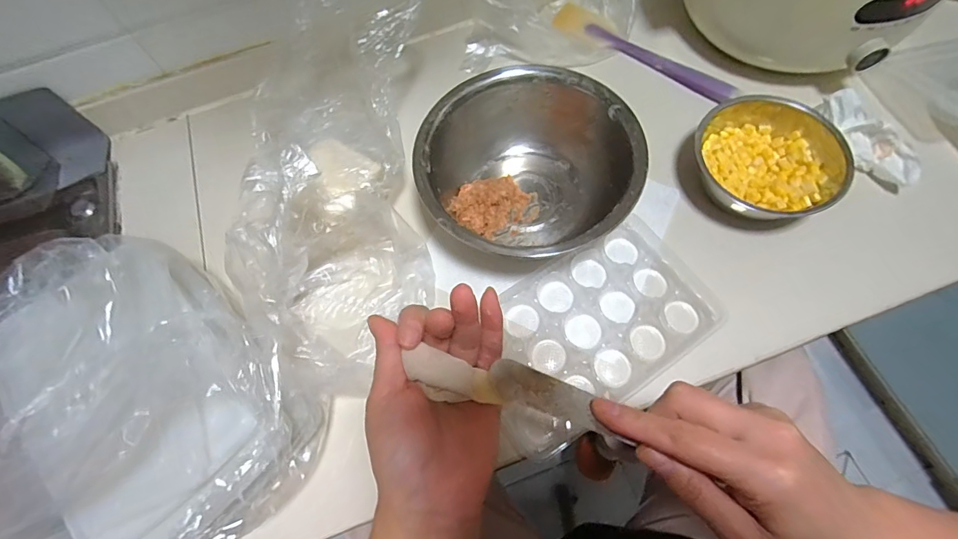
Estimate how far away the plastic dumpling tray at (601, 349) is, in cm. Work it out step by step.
Edge pixels: (502, 444), (706, 287)
Real size ≈ 24.8 cm
Apparent size = sqrt((706 - 502)^2 + (444 - 287)^2) = 257 px
Focal length ≈ 440 px
Distance from the camera = focal length * real size / apparent size = 440 * 24.8 / 257 = 42.5 cm
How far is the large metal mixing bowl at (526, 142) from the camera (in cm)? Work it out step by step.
Edge pixels: (412, 160), (649, 160)
Real size ≈ 24.2 cm
Apparent size = 649 - 412 = 237 px
Distance from the camera = focal length * real size / apparent size = 440 * 24.2 / 237 = 44.9 cm
